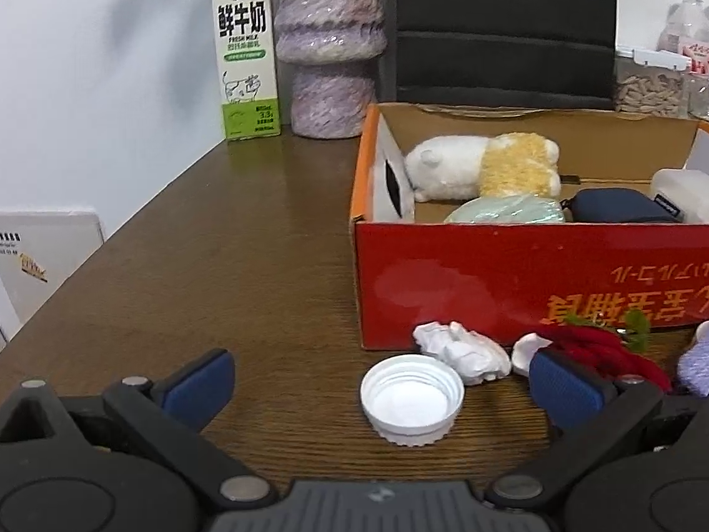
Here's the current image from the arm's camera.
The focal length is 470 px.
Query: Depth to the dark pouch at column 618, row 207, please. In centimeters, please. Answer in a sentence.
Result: Measured from the camera, the dark pouch at column 618, row 207 is 30.0 cm away.
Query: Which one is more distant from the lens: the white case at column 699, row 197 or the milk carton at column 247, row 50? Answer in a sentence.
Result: Comparing how far the white case at column 699, row 197 and the milk carton at column 247, row 50 are from the camera, the farther is the milk carton.
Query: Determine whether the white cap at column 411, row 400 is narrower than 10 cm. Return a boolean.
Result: true
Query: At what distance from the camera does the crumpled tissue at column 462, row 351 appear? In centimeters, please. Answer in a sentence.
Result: The crumpled tissue at column 462, row 351 has a depth from the camera of 19.4 cm.
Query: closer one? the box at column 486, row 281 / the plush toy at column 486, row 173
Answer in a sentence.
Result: The nearer to the camera, of the box at column 486, row 281 and the plush toy at column 486, row 173, is the box.
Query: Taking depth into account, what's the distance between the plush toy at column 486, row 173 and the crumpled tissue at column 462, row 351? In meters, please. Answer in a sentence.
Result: The actual distance between the plush toy at column 486, row 173 and the crumpled tissue at column 462, row 351 is close to 0.159 m.
